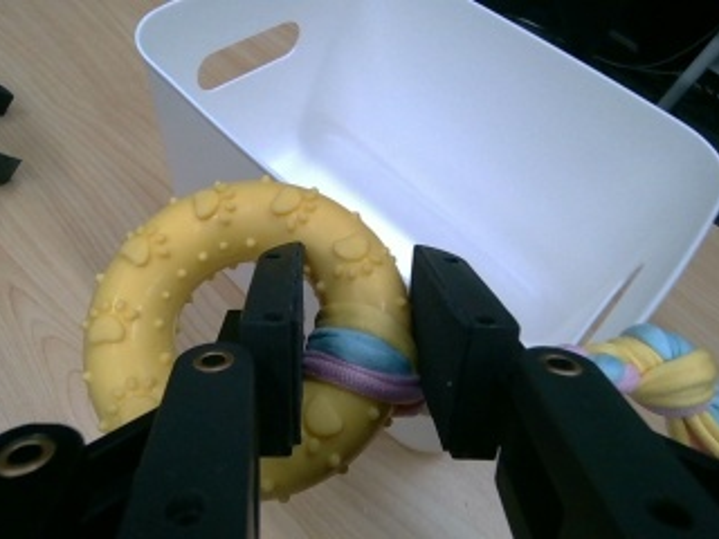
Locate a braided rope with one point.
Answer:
(675, 380)

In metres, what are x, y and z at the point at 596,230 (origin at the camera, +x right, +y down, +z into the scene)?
(0.140, -0.023, 0.303)

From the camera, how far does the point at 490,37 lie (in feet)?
0.938

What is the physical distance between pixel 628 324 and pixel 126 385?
0.572ft

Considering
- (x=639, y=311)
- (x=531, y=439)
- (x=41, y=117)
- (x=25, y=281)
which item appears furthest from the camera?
(x=41, y=117)

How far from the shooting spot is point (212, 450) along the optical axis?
0.054m

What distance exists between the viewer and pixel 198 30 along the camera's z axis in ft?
0.850

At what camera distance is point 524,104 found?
294 mm

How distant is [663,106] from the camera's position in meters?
1.455

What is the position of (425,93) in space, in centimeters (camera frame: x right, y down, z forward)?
(4.4, -11.9, 33.4)

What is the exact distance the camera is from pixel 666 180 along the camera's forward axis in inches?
10.26

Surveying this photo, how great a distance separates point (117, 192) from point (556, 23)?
1.814 metres

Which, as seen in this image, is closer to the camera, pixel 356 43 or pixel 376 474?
pixel 376 474

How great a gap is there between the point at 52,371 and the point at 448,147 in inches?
11.52

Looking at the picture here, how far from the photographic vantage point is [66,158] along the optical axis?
359 millimetres

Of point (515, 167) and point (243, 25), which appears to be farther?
point (515, 167)

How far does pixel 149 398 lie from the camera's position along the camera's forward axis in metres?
0.091

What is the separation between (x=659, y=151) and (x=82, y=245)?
1.149 feet
